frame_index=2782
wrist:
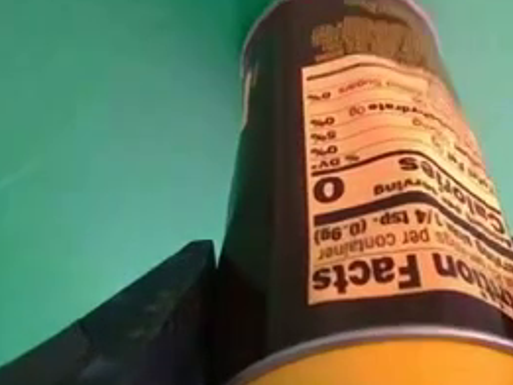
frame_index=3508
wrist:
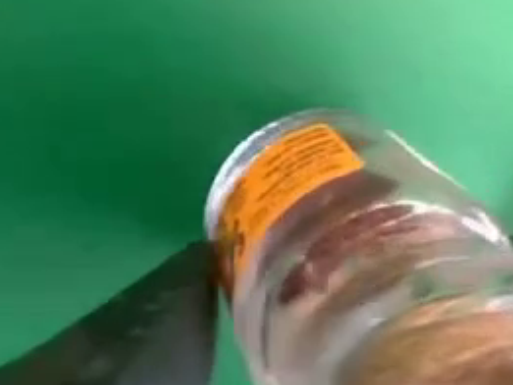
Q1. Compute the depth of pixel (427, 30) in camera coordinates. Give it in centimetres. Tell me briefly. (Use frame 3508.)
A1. It's 10.8 cm away.

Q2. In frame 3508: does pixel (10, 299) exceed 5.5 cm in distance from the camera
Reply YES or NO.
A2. YES

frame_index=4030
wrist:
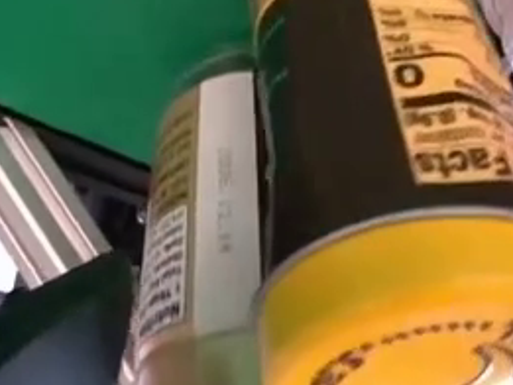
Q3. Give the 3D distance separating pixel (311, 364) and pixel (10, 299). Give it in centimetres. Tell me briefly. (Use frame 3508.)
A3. approx 5.8 cm

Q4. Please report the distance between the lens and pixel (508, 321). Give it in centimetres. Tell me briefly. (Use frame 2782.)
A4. Maybe 7.4 cm.

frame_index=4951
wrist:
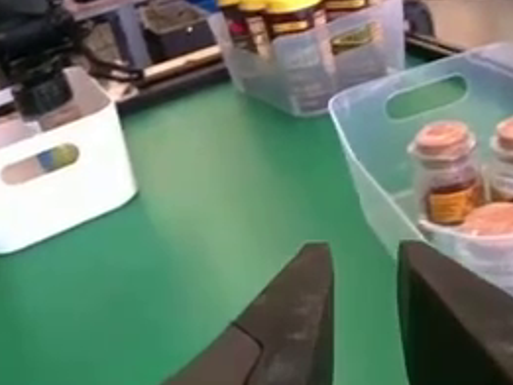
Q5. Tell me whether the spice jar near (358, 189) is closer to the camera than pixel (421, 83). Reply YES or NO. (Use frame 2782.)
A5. YES

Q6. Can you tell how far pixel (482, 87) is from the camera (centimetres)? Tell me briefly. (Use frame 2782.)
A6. Looks like 16.0 cm.

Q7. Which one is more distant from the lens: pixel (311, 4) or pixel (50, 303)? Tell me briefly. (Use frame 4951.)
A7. Pixel (311, 4) is further.

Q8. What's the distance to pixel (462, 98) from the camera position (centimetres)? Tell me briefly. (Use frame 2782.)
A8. It's about 16.1 cm away.

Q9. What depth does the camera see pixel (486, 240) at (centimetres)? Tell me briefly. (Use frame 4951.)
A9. 24.2 cm from the camera.

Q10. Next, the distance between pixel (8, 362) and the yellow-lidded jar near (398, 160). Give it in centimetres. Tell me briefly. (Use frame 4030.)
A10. About 5.6 cm, straight-line.

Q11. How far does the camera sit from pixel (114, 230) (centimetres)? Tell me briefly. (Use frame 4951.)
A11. That's 52.4 cm.

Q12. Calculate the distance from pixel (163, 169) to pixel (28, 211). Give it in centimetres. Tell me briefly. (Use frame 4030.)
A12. approx 5.0 cm

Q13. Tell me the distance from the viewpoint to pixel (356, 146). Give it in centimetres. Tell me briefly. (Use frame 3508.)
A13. Around 9.3 cm.

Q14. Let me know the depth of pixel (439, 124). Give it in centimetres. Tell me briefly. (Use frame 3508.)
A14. Depth: 11.7 cm.

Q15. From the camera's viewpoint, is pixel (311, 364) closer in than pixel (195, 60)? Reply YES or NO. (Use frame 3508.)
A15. YES

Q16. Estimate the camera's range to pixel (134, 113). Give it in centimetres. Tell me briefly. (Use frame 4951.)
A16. Close to 78.3 cm.

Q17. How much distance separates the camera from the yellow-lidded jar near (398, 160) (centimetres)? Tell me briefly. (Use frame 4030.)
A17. Its depth is about 9.2 cm.

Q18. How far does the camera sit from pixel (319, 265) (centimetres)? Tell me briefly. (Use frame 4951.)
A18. Approximately 9.5 cm.

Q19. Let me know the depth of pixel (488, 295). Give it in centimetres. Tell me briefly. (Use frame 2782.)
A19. Depth: 7.5 cm.

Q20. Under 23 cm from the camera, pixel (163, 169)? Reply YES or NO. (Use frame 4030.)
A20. YES

